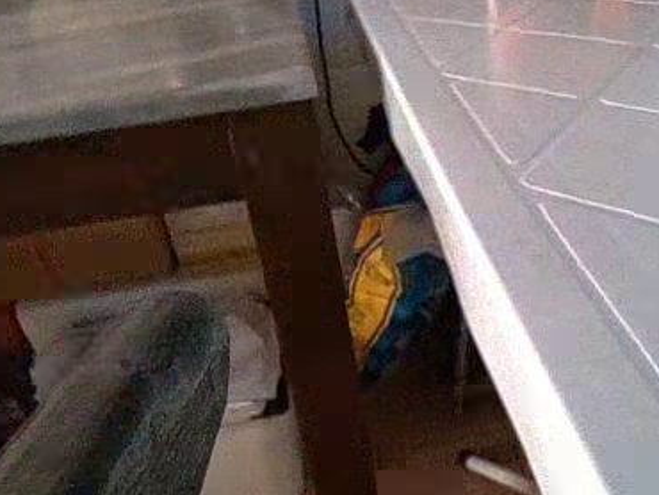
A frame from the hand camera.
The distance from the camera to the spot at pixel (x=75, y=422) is 7 centimetres.
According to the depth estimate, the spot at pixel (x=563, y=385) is 19 centimetres from the camera.
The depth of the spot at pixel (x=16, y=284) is 108 centimetres.
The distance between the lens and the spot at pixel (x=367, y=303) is 93 centimetres.
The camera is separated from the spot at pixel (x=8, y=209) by 53 centimetres.
